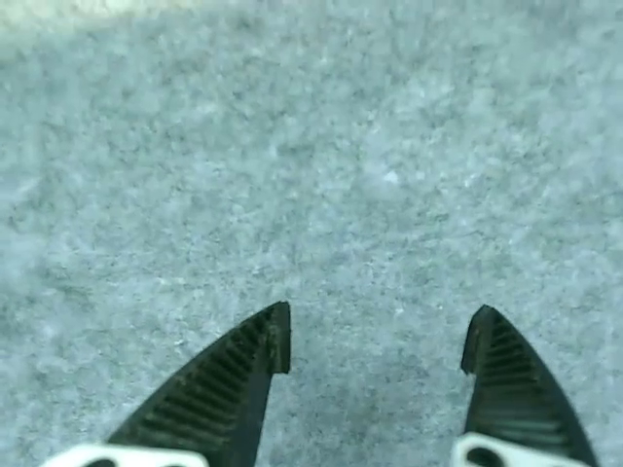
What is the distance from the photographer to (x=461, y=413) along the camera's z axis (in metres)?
0.15

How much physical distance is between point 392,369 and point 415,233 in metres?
0.05

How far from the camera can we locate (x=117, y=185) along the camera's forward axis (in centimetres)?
12.8

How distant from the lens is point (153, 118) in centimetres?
12.2

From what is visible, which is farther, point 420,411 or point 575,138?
point 420,411

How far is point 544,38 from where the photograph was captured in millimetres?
112

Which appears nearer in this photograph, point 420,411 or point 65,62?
point 65,62

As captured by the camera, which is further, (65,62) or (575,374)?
(575,374)

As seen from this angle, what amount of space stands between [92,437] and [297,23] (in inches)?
6.15

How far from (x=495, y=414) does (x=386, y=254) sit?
58 mm

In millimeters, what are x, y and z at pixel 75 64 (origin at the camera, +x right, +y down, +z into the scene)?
(-67, -46, 119)

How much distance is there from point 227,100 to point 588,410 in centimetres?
15.3

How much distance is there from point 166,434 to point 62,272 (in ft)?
0.27

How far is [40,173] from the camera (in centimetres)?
12.8

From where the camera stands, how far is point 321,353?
144 millimetres

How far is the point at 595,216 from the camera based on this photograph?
12.7 cm

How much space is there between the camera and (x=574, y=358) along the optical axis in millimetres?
142

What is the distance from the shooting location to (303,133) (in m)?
0.12

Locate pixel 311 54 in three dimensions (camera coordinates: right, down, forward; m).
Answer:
(-0.003, -0.047, 0.116)

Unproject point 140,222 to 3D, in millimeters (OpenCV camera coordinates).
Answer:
(-55, -4, 132)
